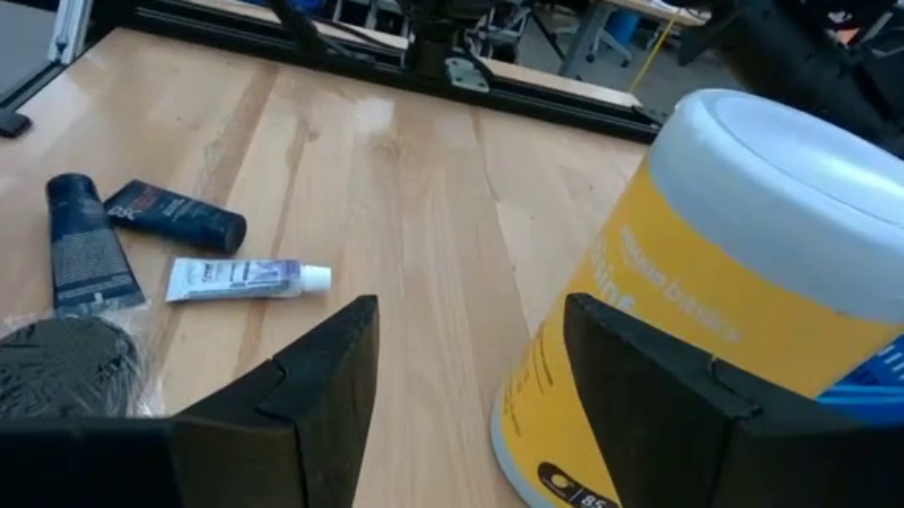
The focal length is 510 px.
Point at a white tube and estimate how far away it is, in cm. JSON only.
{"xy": [203, 279], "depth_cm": 32.1}
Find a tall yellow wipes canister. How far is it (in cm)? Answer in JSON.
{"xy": [756, 247], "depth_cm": 15.9}
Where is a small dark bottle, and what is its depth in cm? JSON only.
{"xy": [95, 282], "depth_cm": 29.9}
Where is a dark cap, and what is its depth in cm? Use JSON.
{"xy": [70, 184], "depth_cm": 33.1}
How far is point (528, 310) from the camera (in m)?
0.393
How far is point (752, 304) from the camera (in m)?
0.166
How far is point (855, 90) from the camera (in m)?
0.302
